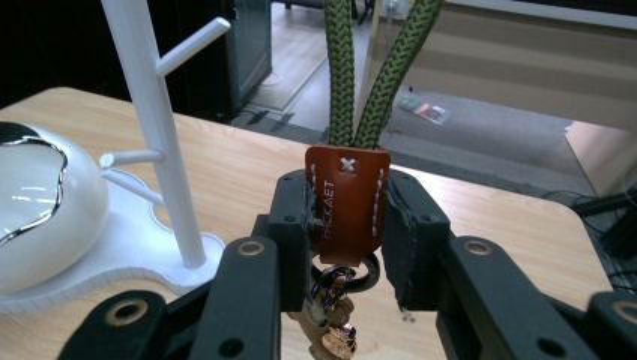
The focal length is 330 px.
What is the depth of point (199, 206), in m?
0.36
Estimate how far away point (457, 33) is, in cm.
124.0
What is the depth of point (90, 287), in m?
0.27
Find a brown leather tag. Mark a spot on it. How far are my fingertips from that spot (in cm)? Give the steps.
Where the fingertips would meet: at (343, 204), depth ~ 11.2 cm
Brown leather tag: at (346, 170), depth ~ 9.1 cm
Ahead = object depth - fingertip depth = 9.1 - 11.2 = -2.1 cm
Right of the fingertips ~ -0.1 cm
Down from the fingertips ~ -1.1 cm
Straight-line distance = sqrt(ahead**2 + right**2 + down**2) = sqrt((-2.1)**2 + (-0.1)**2 + (-1.1)**2) = 2.4 cm
